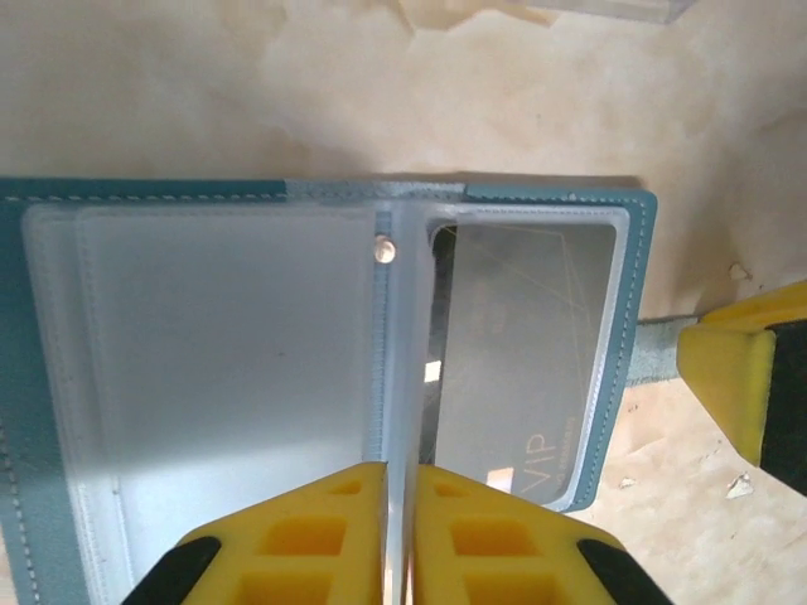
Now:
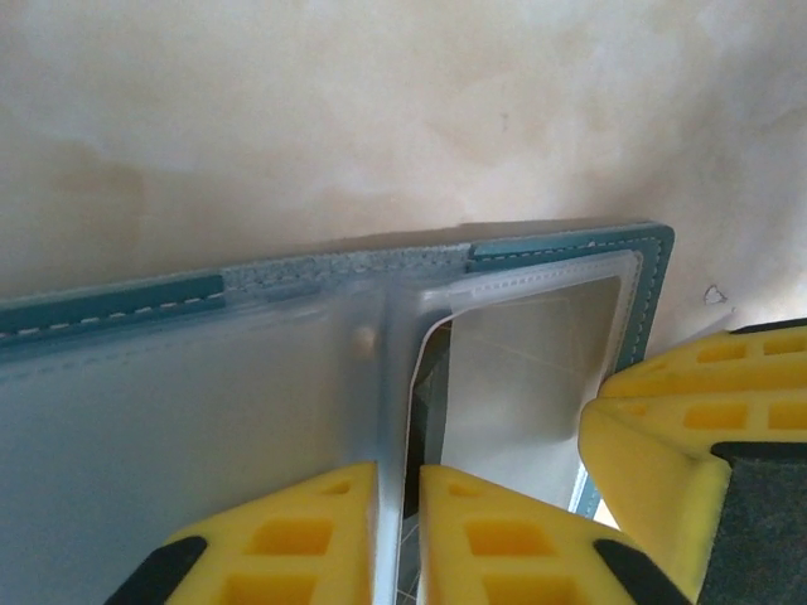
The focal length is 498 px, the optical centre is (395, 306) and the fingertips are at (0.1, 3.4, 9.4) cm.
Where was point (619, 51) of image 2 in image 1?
[624, 70]
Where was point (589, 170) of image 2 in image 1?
[606, 157]
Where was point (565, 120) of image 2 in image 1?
[584, 120]
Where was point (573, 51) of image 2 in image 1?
[587, 71]
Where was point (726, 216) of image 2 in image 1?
[738, 201]
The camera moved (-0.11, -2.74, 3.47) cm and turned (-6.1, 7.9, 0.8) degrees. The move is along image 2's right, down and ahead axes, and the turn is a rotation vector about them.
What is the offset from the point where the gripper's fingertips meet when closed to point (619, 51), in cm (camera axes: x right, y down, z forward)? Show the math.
Same point in image 1: (624, 70)
Lens distortion: small
Corrected for the turn = (624, 70) rotated by (6.1, -7.9, -0.8) degrees = (552, 13)
Parallax in x = 552 − 619 = -67 px
Pixels from centre = 552 − 395 = 157 px
Depth = (focal length × move right − pixels from centre × move ahead) ÷ parallax = (498 × (-0.11) − 157 × 3.47) ÷ (-67) = (-54.78 − 544.79) ÷ (-67) = -599.57 ÷ (-67) = 8.9 cm
Right of the camera = (x − centre x) × depth ÷ focal length = (619 − 395) × 8.9 ÷ 498 = 4.0 cm
Down from the camera = (y − centre y) × depth ÷ focal length = (51 − 306) × 8.9 ÷ 498 = -4.6 cm
From the fingertips = (right, down, depth) − fingertips = (4.0, -4.6, 8.9) − (0.1, 3.4, 9.4) = (3.9, -8.0, -0.5) cm
Between the fingers? no
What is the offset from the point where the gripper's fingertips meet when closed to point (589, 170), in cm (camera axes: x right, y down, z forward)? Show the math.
Same point in image 1: (606, 157)
Lens distortion: small
Corrected for the turn = (606, 157) rotated by (6.1, -7.9, -0.8) degrees = (533, 103)
Parallax in y = 103 − 170 = -67 px
Pixels from centre = 103 − 306 = -203 px
Depth = (focal length × move down − pixels from centre × move ahead) ÷ parallax = (498 × (-2.74) − (-203) × 3.47) ÷ (-67) = (-1364.52 − (-704.41)) ÷ (-67) = -660.11 ÷ (-67) = 9.9 cm
Right of the camera = (x − centre x) × depth ÷ focal length = (589 − 395) × 9.9 ÷ 498 = 3.9 cm
Down from the camera = (y − centre y) × depth ÷ focal length = (170 − 306) × 9.9 ÷ 498 = -2.7 cm
From the fingertips = (right, down, depth) − fingertips = (3.9, -2.7, 9.9) − (0.1, 3.4, 9.4) = (3.8, -6.1, 0.5) cm
Between the fingers? no
